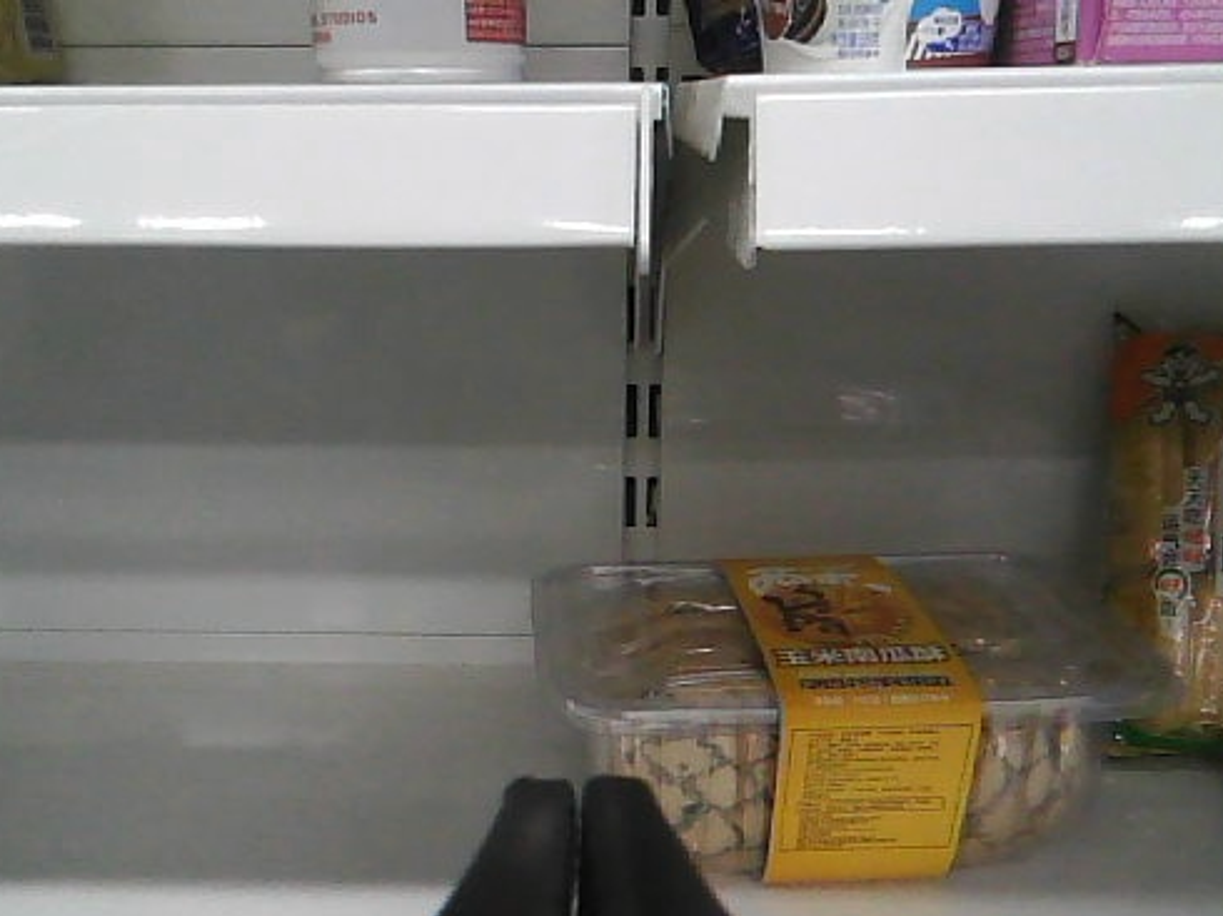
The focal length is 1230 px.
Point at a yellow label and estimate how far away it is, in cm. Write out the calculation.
Pixel: (884, 705)
Endpoints: (782, 724), (982, 697)
Span in pixels = sqrt((982 - 782)^2 + (724 - 697)^2) = 202 px
True span: about 7.2 cm
Depth = focal length * true span / span in pixels = 1230 * 7.2 / 202 = 43.8 cm
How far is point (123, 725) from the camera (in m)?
0.62
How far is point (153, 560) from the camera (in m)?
0.66
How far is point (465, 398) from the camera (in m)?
0.62
